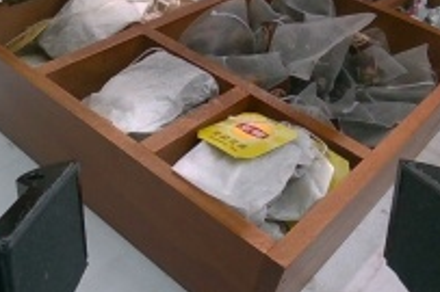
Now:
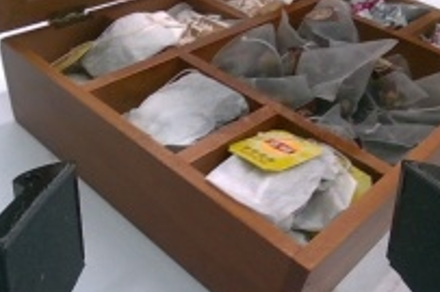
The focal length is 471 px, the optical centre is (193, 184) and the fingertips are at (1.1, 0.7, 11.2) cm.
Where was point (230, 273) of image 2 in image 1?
[202, 269]
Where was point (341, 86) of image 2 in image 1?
[317, 63]
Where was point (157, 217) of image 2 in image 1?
[123, 209]
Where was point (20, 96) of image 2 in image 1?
out of view
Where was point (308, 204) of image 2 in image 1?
[283, 193]
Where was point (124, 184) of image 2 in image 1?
[87, 175]
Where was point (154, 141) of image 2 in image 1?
[116, 128]
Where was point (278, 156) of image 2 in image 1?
[250, 142]
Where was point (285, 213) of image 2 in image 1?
[257, 204]
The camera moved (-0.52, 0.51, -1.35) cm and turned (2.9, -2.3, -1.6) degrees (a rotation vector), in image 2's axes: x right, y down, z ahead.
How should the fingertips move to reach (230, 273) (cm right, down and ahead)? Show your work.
In image 1: (202, 269)
Lens distortion: small
Corrected for the turn = (202, 269) rotated by (-2.9, 2.3, 1.6) degrees = (218, 294)
Disparity in y = 294 − 273 = 21 px
Pixels from centre = 294 − 184 = 110 px
Depth = (focal length × move down − pixels from centre × move ahead) / disparity = (471 × 0.51 − 110 × (-1.35)) / 21 = (240.21 − (-148.5)) / 21 = 388.71 / 21 = 18.5 cm
Right of the camera = (x − centre x) × depth / focal length = (230 − 193) × 18.5 / 471 = 1.5 cm
Down from the camera = (y − centre y) × depth / focal length = (273 − 184) × 18.5 / 471 = 3.5 cm
From the fingertips = (right, down, depth) − fingertips = (1.5, 3.5, 18.5) − (1.1, 0.7, 11.2) = (0.4, 2.8, 7.3) cm
Would the fingertips close on that exact spot? no
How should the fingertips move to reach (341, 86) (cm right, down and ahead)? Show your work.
In image 1: (317, 63)
Lens distortion: small
Corrected for the turn = (317, 63) rotated by (-2.9, 2.3, 1.6) degrees = (339, 91)
Disparity in y = 91 − 86 = 5 px, too small to triangulate
Depth ≈ 23.6 cm
Right of the camera = (x − centre x) × depth / focal length = (341 − 193) × 23.6 / 471 = 7.4 cm
Down from the camera = (y − centre y) × depth / focal length = (86 − 184) × 23.6 / 471 = -4.9 cm
From the fingertips = (right, down, depth) − fingertips = (7.4, -4.9, 23.6) − (1.1, 0.7, 11.2) = (6.3, -5.6, 12.4) cm
Would the fingertips close on that exact spot? no
